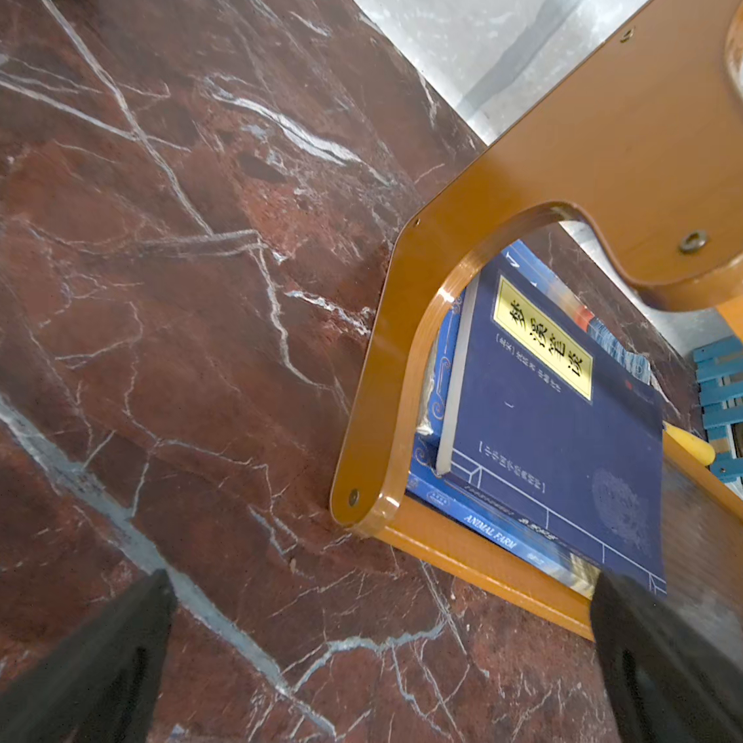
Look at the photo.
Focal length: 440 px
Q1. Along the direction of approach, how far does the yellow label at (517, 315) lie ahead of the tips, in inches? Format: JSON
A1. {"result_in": 6.7}

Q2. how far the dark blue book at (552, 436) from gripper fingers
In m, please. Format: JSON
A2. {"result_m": 0.170}

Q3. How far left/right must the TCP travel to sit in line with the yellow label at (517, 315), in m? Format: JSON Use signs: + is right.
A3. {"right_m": 0.078}

